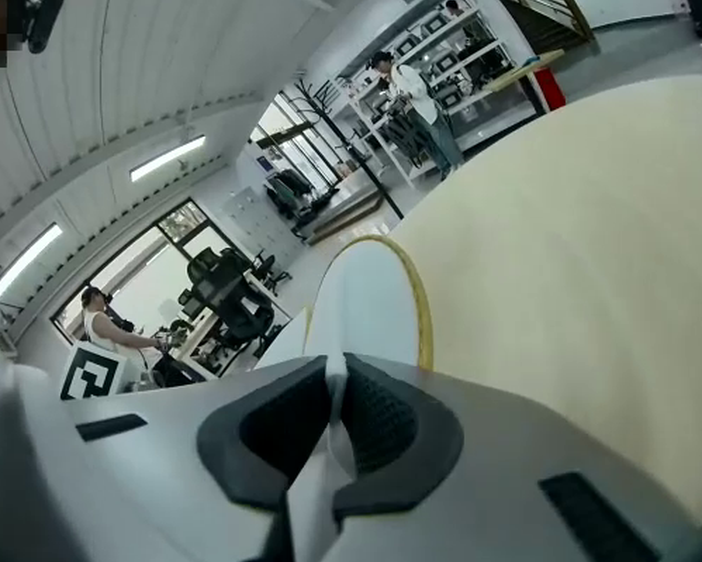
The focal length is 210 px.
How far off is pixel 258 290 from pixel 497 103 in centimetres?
425.0

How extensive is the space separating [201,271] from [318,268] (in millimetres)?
1813

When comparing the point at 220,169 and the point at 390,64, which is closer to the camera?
the point at 390,64

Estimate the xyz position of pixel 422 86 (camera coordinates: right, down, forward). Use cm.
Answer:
(75.8, -187.7, 153.5)

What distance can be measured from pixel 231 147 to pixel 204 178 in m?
0.920

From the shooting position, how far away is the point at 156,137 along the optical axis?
1.595m

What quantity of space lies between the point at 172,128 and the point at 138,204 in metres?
1.921

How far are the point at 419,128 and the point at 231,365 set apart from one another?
4.054 meters

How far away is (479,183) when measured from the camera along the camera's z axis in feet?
1.161

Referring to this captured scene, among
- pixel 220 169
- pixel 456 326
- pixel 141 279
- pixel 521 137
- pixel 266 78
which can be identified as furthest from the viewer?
pixel 220 169

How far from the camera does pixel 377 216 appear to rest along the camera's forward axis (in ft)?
9.629

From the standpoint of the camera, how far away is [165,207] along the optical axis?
10.295ft

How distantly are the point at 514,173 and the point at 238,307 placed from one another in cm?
195.6

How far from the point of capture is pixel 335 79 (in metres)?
2.076

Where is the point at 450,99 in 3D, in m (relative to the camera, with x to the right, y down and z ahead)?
(1.283, -2.155, 1.914)

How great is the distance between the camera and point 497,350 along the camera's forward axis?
178 mm

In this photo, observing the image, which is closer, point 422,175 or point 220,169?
point 422,175

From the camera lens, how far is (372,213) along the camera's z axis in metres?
3.153

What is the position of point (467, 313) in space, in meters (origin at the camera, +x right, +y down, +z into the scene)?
(0.131, 0.039, 0.227)

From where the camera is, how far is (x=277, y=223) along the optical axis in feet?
14.515

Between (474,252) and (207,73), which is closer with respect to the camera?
(474,252)

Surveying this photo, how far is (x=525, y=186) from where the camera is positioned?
0.262 metres

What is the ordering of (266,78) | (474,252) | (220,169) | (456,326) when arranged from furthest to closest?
(220,169)
(266,78)
(474,252)
(456,326)
